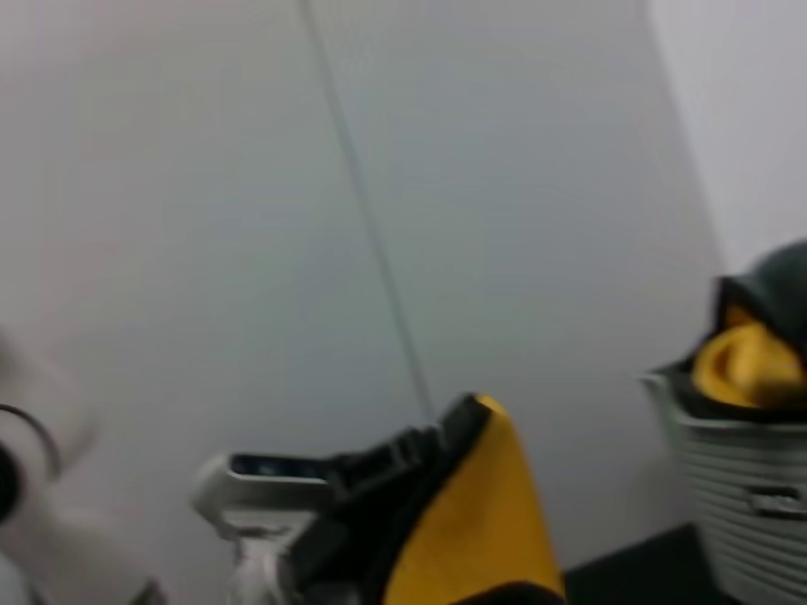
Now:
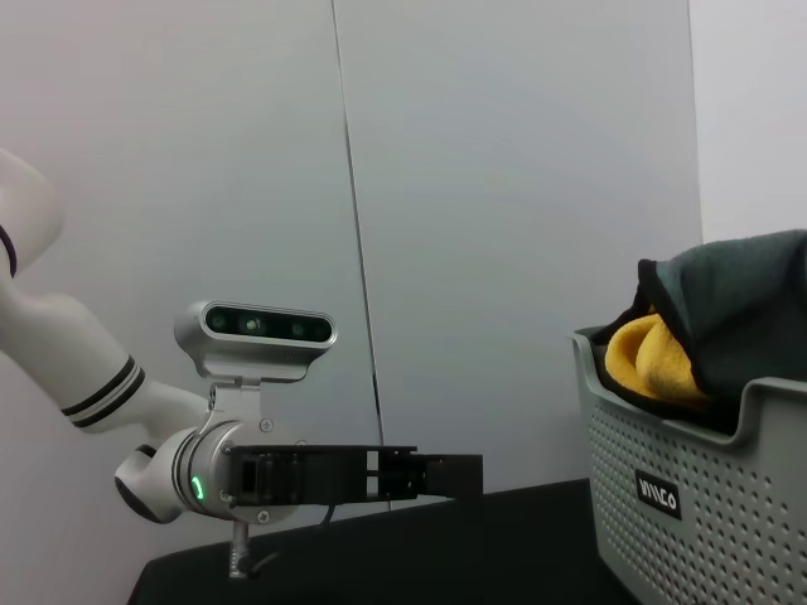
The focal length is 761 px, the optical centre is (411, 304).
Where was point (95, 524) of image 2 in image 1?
out of view
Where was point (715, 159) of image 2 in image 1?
[724, 196]
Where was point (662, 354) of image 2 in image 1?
[763, 359]
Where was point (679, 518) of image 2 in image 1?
[803, 519]
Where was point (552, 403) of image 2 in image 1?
[625, 457]
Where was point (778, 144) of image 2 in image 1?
[783, 169]
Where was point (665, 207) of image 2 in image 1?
[687, 249]
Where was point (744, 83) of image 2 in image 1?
[736, 123]
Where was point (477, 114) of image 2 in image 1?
[495, 196]
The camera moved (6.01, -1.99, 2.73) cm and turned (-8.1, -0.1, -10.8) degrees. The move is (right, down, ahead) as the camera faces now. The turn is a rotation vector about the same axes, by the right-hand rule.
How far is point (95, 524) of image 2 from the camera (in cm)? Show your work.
In image 1: out of view, so can't triangulate
Depth by eye ≈ 78.2 cm
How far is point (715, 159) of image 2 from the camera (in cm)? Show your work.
In image 1: (724, 196)
Lens distortion: small
Without the rotation = (724, 196) rotated by (8.1, 0.1, 10.8) degrees = (759, 147)
Shift in x = 759 − 715 = 44 px
Pixels from centre = 759 − 411 = 348 px
Depth = (focal length × move right − pixels from centre × move ahead) / shift = (761 × 6.01 − 348 × 2.73) / 44 = (4573.61 − 950.04) / 44 = 3623.57 / 44 = 82.4 cm
